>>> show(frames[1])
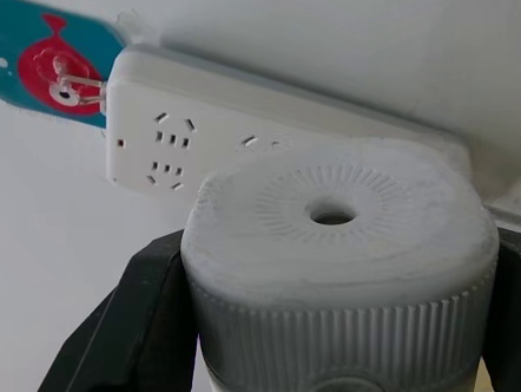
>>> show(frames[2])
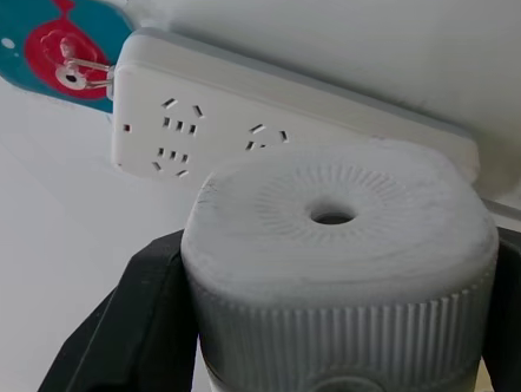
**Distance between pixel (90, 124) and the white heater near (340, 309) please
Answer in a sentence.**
From pixel (90, 124) to the white heater near (340, 309) it is 25 centimeters.

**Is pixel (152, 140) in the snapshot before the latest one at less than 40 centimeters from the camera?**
yes

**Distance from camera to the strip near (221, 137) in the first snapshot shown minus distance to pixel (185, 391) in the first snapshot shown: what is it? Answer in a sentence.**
The offset in depth of the strip near (221, 137) in the first snapshot shown relative to pixel (185, 391) in the first snapshot shown is 14 centimeters.

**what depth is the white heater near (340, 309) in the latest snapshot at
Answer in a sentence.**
The white heater near (340, 309) in the latest snapshot is at a depth of 7 centimeters.

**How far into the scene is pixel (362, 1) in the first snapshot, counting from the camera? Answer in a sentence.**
The scene depth at pixel (362, 1) in the first snapshot is 20 centimeters.

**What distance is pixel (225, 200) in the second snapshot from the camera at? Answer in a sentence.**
The depth of pixel (225, 200) in the second snapshot is 9 centimeters.

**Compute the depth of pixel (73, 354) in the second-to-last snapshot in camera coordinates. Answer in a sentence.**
The estimated depth of pixel (73, 354) in the second-to-last snapshot from the camera is 7 centimeters.

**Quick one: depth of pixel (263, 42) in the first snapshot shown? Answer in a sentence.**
As far as I can tell, pixel (263, 42) in the first snapshot shown is 22 centimeters from the camera.

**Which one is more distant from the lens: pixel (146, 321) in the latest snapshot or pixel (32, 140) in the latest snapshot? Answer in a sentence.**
Of pixel (146, 321) in the latest snapshot and pixel (32, 140) in the latest snapshot, the more remote from the camera is pixel (32, 140) in the latest snapshot.

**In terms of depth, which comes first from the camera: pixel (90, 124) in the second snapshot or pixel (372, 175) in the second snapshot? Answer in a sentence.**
Between pixel (90, 124) in the second snapshot and pixel (372, 175) in the second snapshot, the one that comes first in depth is pixel (372, 175) in the second snapshot.

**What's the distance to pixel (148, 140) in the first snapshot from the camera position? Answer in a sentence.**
In camera coordinates, pixel (148, 140) in the first snapshot has a depth of 23 centimeters.

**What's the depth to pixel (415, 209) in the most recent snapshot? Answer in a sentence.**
The estimated depth of pixel (415, 209) in the most recent snapshot from the camera is 8 centimeters.

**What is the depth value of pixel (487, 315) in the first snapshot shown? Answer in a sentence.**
Relative to the camera, pixel (487, 315) in the first snapshot shown sits at a depth of 8 centimeters.

